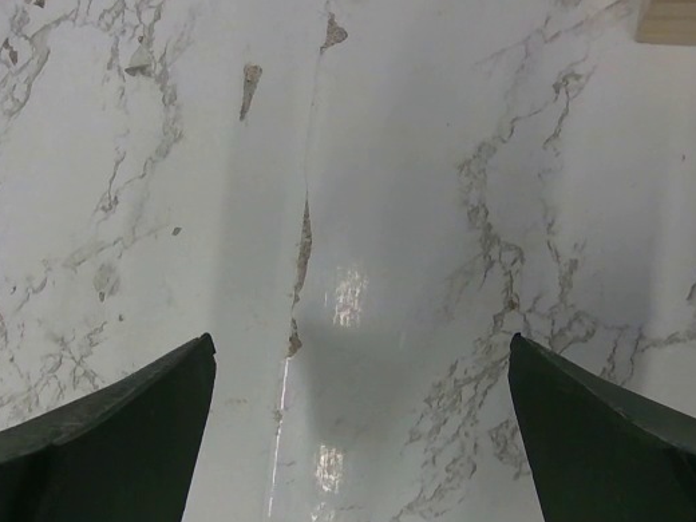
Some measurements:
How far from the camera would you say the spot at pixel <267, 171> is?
0.190m.
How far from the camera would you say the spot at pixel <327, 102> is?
0.184m.
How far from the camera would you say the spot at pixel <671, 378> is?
0.146m.
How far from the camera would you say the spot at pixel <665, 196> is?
0.149m.
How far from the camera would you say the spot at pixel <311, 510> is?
0.177m.
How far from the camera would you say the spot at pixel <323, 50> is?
0.186m.
